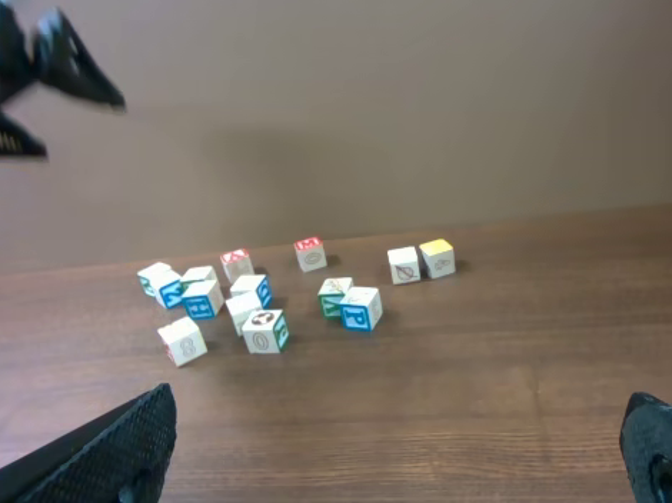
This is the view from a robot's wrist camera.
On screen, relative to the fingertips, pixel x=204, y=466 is lower.
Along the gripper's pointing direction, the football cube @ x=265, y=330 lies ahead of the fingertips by 27 centimeters.
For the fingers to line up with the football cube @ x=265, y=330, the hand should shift 12 centimeters left.
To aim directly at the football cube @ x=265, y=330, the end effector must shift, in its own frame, down.
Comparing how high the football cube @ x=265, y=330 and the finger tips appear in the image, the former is higher.
